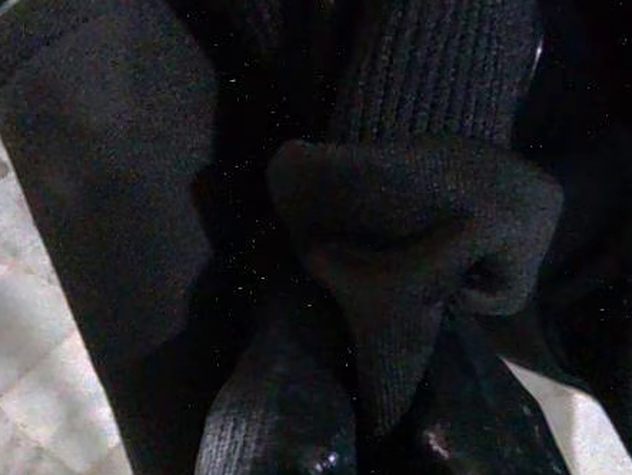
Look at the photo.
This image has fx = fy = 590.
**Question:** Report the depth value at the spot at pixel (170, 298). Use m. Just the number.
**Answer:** 0.087

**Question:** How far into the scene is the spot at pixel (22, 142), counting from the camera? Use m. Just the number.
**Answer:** 0.090

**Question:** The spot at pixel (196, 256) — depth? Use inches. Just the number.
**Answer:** 3.5

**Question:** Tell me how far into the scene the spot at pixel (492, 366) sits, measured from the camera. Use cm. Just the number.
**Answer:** 6.3

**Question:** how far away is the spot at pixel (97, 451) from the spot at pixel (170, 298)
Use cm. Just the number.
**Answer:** 69.0

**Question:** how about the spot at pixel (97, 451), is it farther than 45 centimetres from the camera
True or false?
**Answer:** true

